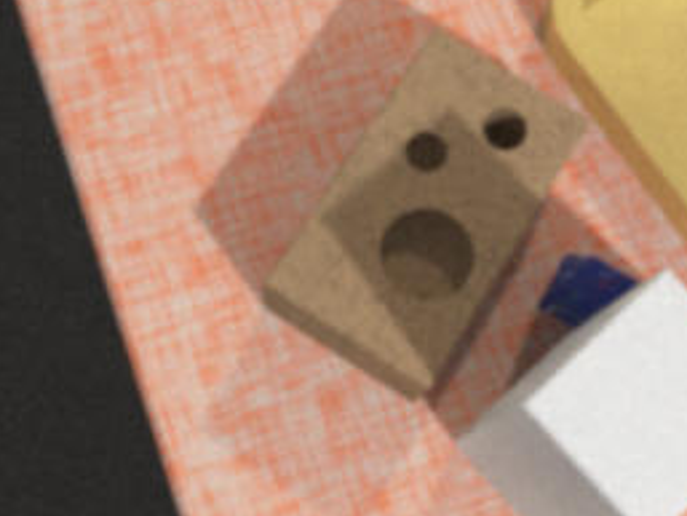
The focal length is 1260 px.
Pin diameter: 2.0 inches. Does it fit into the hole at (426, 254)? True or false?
false
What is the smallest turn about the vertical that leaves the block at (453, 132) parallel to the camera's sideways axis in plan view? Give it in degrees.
58
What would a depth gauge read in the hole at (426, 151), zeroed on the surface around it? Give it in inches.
0.3
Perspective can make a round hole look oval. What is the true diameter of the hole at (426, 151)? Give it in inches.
0.4
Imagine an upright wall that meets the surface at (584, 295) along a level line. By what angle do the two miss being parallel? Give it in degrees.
0
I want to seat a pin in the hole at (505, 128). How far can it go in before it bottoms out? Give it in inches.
0.7
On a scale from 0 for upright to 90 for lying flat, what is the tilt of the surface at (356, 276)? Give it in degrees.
90
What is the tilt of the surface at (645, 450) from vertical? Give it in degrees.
90
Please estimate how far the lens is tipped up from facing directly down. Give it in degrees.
13
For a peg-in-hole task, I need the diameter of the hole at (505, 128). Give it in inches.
0.5
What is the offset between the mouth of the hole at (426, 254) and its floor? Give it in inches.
0.4
